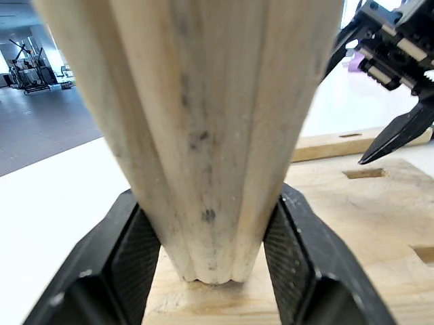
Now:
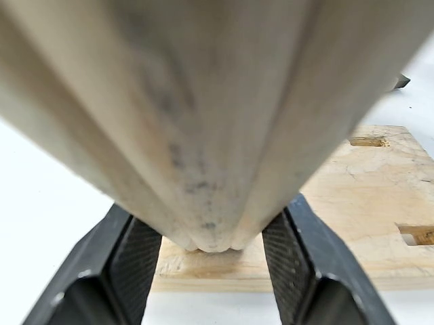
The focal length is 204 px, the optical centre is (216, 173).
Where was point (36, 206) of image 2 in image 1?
hidden
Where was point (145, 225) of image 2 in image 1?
on the gripper
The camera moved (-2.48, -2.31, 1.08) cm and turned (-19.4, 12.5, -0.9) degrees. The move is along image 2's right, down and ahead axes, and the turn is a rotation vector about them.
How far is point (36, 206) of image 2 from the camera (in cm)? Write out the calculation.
Match in image 1: hidden, so can't triangulate
Depth by eye ≈ 14.0 cm
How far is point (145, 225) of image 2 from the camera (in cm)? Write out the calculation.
Match in image 1: it moves with the camera, so can't triangulate
Depth by eye ≈ 6.7 cm
